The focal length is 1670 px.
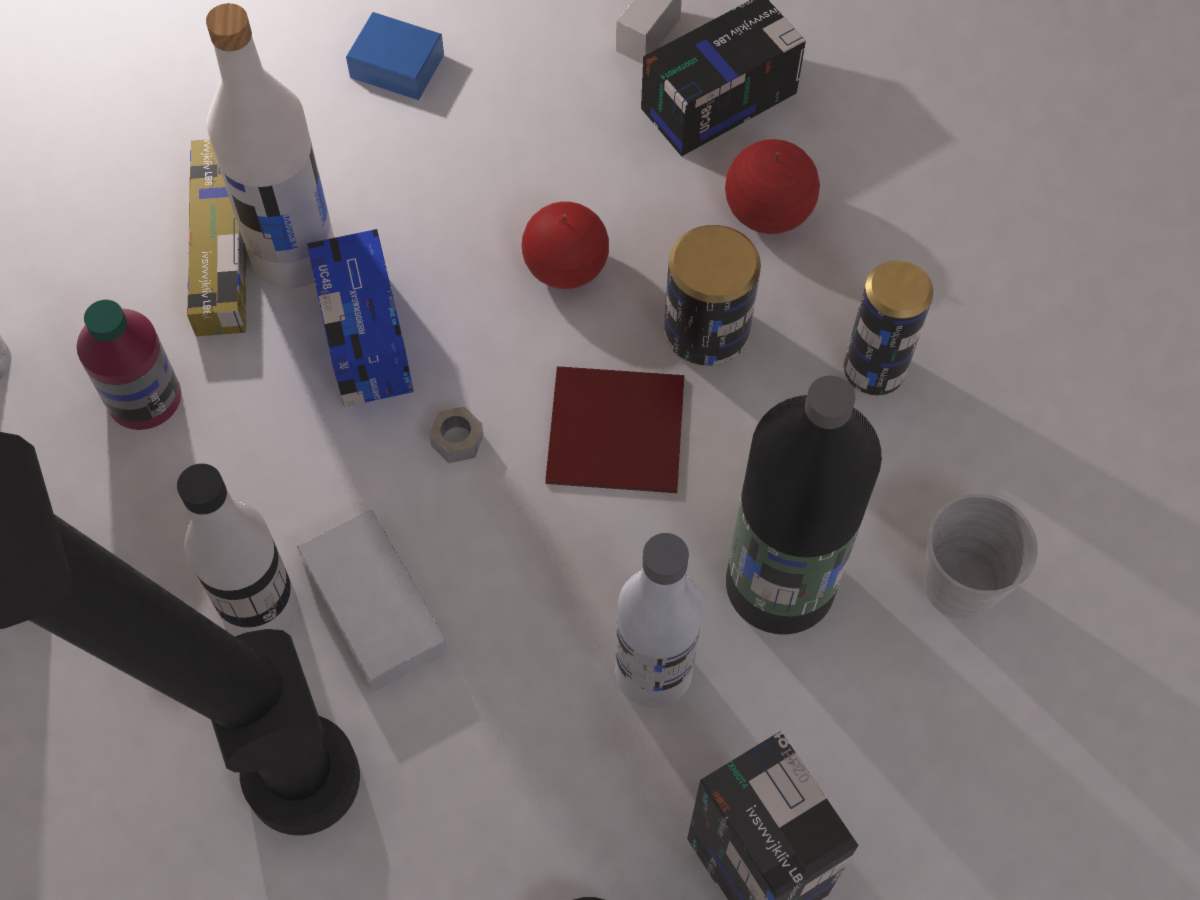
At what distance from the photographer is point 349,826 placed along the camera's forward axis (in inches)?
48.77

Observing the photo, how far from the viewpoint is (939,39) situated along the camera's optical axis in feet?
5.175

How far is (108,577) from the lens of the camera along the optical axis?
839mm

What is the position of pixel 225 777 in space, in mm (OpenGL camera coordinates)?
(-282, -247, -1255)

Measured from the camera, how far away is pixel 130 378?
51.71 inches

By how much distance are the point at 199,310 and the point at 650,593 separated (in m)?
0.510

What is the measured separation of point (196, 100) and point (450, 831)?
28.59 inches

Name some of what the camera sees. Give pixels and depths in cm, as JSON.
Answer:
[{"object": "box", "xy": [213, 250], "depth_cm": 142.4}]

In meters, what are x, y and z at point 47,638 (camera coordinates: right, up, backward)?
(-0.432, -0.147, -1.304)

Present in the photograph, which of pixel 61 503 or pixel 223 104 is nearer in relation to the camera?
pixel 223 104

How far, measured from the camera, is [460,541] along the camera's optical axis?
1.343 meters

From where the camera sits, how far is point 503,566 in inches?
52.48

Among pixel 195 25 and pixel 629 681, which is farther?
pixel 195 25

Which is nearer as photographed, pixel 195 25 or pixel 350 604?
pixel 350 604

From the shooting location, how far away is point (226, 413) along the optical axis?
139.4 centimetres

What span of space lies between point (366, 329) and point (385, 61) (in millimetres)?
312

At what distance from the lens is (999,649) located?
130.4 cm

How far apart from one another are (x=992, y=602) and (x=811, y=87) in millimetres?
545
